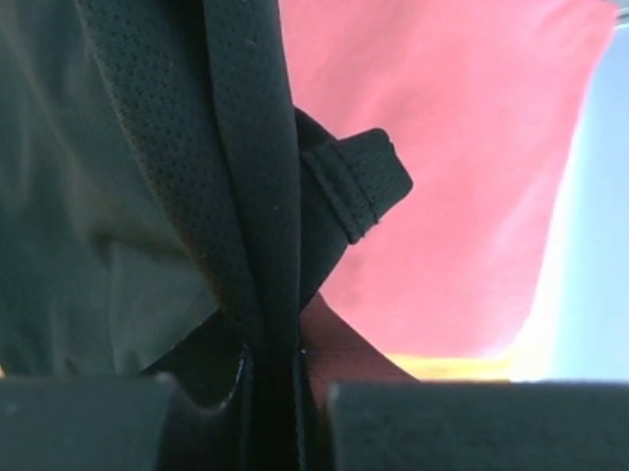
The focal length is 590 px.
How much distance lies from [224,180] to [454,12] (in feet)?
0.82

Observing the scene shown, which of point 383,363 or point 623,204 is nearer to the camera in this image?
point 383,363

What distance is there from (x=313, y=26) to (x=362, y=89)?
0.04m

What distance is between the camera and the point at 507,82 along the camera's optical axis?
1.055 feet

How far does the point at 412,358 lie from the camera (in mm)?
355

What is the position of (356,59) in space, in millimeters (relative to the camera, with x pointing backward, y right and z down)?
(-283, 20, -86)

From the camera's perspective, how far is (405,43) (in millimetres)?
292

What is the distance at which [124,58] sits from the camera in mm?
86

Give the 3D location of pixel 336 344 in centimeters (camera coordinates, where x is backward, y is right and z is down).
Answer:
(-9.2, 0.3, 1.7)

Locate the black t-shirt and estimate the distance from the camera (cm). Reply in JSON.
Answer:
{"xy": [136, 136], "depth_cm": 8.7}

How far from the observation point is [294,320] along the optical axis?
3.68 inches

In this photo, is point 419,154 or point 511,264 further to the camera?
point 511,264

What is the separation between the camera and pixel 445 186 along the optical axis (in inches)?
12.59

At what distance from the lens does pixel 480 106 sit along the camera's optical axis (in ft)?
1.04

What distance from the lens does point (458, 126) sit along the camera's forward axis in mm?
315

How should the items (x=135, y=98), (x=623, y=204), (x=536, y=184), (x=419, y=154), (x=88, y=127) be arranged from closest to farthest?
(x=135, y=98)
(x=88, y=127)
(x=419, y=154)
(x=536, y=184)
(x=623, y=204)

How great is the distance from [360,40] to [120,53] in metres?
0.21

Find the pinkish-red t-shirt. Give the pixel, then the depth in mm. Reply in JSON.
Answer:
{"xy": [454, 121], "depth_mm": 314}

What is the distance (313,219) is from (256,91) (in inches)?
1.04
